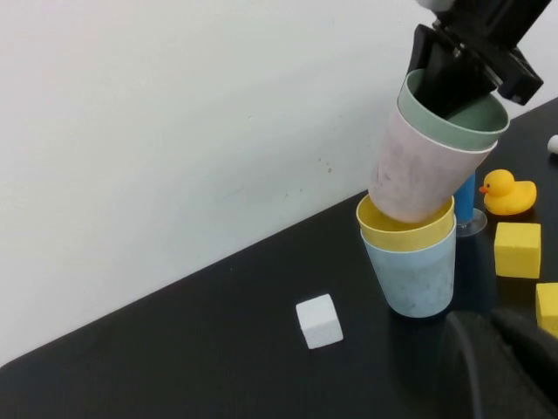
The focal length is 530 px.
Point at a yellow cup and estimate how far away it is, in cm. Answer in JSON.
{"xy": [386, 233], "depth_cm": 43.5}
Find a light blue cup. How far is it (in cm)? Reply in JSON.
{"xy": [415, 279], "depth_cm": 45.3}
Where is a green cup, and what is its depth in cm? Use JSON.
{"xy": [477, 120], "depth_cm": 38.5}
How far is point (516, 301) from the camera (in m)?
0.473
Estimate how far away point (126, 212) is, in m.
0.580
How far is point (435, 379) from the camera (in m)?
0.429
